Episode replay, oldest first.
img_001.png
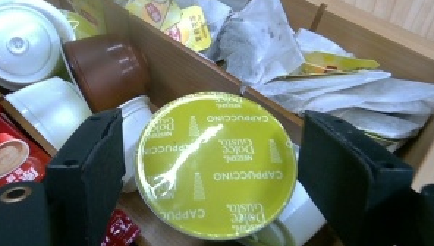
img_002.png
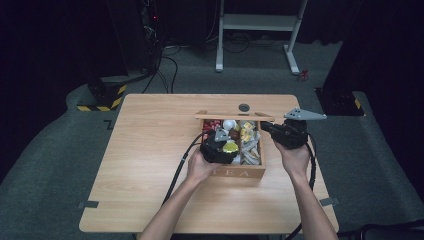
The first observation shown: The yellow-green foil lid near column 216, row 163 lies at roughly 9.2 centimeters from the camera.
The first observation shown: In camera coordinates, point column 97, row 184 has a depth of 6.8 centimeters.
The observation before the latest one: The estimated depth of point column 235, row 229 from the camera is 9.2 centimeters.
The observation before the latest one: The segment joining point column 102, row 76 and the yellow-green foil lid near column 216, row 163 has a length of 7.6 centimeters.
